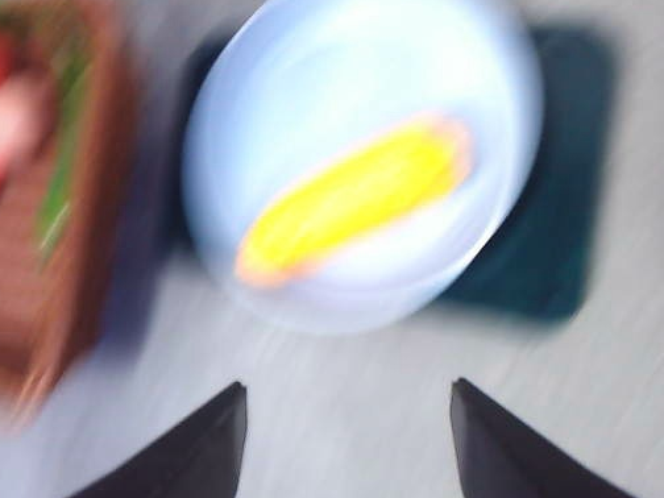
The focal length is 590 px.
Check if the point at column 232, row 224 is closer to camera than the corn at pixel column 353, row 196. Nope
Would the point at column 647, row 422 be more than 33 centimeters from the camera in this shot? Nope
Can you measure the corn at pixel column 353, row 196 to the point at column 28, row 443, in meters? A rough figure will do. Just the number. 0.32
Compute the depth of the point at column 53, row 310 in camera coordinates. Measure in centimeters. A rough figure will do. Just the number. 36
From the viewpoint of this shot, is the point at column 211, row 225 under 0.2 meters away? Nope
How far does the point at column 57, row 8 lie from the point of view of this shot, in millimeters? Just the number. 385
